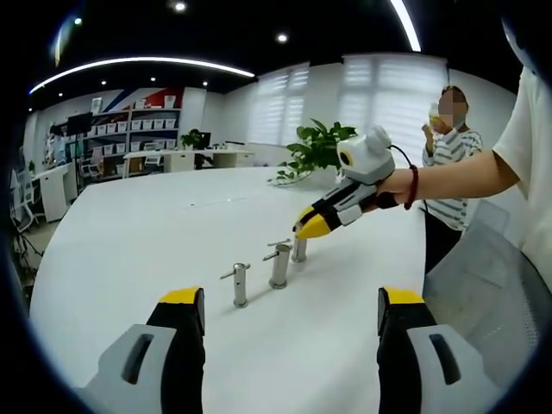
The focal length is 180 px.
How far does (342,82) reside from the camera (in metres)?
2.343

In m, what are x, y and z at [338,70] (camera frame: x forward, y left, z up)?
(2.328, -0.856, 2.369)

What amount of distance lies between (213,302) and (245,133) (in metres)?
4.629

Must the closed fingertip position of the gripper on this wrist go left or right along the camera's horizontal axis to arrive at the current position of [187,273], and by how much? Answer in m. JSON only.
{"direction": "left", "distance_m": 0.158}

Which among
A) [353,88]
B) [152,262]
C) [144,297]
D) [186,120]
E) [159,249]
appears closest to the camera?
[144,297]

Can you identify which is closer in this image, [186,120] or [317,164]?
[317,164]

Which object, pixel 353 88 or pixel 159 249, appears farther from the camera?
pixel 353 88

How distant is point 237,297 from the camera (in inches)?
7.87

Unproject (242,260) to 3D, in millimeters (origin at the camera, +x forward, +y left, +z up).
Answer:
(298, 77, -86)

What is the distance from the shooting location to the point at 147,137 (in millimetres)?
3505

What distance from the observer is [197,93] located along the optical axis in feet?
13.505

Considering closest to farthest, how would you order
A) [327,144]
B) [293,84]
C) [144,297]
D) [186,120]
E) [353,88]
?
[144,297], [327,144], [353,88], [293,84], [186,120]

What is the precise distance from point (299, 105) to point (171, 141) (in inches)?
143.08

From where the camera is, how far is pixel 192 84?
12.798 ft

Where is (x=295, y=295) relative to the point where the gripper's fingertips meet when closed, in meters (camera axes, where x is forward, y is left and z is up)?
(0.124, -0.007, -0.062)

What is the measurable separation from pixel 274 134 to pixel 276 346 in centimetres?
382.3

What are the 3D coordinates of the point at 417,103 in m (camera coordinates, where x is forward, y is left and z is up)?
(1.668, -1.732, 1.441)

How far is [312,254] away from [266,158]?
12.061 ft

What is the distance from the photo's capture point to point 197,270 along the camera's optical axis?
9.89 inches

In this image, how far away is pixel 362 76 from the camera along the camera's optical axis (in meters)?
2.090

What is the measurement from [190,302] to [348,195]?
10.41 inches

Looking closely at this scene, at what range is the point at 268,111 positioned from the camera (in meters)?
3.588

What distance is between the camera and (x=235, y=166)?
3.282 m

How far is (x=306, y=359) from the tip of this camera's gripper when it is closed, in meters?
0.104

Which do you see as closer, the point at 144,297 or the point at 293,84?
the point at 144,297

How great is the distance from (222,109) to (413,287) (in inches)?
239.53

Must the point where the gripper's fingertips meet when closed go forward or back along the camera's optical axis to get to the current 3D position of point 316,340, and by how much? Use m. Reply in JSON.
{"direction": "forward", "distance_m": 0.055}
